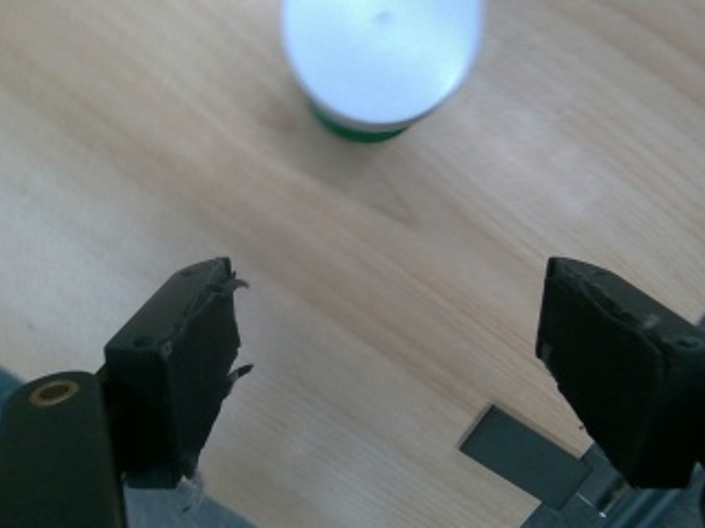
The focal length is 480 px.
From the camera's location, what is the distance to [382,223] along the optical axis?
0.155m

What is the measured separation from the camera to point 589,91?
15.0 centimetres

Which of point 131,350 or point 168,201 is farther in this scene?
point 168,201

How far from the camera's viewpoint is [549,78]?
0.488 ft

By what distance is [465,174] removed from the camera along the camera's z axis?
0.153 metres

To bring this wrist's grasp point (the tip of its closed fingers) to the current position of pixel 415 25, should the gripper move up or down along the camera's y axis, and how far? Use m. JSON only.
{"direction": "up", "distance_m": 0.054}

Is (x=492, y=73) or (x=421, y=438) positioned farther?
(x=421, y=438)

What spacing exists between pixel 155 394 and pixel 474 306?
11.6 centimetres

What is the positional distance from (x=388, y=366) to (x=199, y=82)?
0.110 meters

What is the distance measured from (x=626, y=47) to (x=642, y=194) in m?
0.046

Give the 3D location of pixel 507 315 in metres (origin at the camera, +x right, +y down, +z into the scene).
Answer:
(0.052, 0.018, 0.162)

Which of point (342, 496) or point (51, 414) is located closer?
point (51, 414)

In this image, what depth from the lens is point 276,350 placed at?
0.531ft

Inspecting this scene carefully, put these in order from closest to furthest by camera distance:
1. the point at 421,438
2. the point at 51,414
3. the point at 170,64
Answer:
the point at 51,414
the point at 170,64
the point at 421,438

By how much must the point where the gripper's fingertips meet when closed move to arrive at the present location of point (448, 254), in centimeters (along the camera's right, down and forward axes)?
(2.3, -1.0, 4.5)

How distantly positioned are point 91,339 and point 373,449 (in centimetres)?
10.3

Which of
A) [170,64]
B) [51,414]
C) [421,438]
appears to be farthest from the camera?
[421,438]

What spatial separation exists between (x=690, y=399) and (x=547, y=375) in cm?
10.4

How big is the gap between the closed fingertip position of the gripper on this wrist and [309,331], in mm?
56

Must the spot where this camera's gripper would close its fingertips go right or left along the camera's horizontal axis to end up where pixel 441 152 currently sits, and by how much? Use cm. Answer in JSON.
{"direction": "right", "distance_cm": 2.0}

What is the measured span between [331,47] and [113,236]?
100 millimetres

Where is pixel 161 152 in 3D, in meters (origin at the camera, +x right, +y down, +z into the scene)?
(-0.060, -0.035, 0.150)

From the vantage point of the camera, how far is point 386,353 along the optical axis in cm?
16.3

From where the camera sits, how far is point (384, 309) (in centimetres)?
16.0

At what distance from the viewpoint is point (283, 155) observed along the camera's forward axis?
151 mm

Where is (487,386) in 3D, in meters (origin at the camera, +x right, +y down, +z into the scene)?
(0.047, 0.042, 0.166)

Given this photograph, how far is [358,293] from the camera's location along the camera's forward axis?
15.9 cm
